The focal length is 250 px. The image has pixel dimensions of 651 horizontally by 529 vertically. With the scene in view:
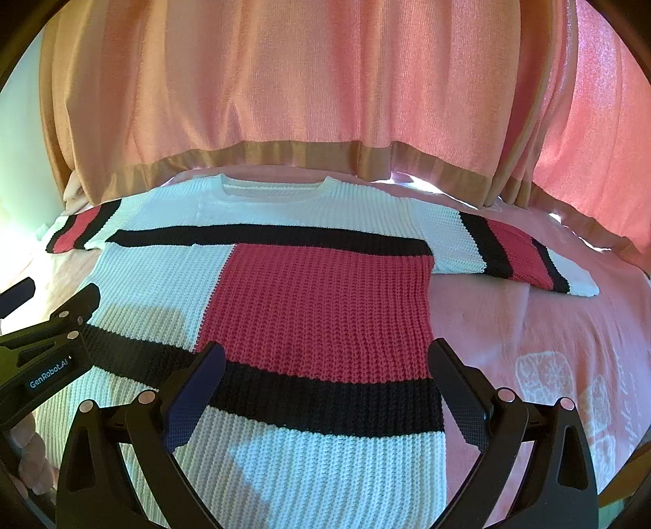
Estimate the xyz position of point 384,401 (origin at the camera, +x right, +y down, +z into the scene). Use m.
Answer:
(0.046, 0.104, 0.181)

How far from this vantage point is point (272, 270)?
0.927ft

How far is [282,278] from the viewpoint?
0.907 feet

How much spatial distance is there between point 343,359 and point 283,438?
0.08 m

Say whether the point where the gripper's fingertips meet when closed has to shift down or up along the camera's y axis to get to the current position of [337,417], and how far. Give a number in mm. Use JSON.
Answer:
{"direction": "down", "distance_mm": 75}

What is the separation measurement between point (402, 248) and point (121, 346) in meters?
0.35

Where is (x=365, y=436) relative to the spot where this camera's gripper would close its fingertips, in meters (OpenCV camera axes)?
(0.028, 0.087, 0.031)

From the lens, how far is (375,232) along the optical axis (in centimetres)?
34.7

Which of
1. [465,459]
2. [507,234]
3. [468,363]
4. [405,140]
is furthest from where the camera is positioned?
[405,140]

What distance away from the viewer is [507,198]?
0.47 meters

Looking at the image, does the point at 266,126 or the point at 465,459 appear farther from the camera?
the point at 266,126

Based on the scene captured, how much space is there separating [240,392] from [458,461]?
0.20m

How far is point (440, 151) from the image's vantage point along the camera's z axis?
40.4cm

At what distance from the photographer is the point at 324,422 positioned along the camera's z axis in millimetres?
167

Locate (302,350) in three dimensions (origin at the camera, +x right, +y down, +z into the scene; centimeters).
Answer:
(-2.2, 6.8, 21.3)

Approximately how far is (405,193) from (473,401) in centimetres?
45.0

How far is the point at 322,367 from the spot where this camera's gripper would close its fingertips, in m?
0.09

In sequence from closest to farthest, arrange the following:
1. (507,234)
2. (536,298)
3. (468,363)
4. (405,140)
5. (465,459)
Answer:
1. (465,459)
2. (468,363)
3. (536,298)
4. (507,234)
5. (405,140)

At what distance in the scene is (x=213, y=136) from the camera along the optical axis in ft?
1.36

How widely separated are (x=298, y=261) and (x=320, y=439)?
197mm

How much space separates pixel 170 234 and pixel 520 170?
68.4 centimetres

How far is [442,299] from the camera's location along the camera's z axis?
10.81 inches

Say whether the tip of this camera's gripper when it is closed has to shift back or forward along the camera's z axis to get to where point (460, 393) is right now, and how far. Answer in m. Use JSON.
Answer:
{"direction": "back", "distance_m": 0.051}

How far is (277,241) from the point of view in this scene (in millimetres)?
323

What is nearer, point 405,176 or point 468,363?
point 468,363

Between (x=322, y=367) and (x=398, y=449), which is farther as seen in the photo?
(x=322, y=367)

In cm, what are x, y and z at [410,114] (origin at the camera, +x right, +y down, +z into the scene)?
(15.0, -28.4, 37.5)
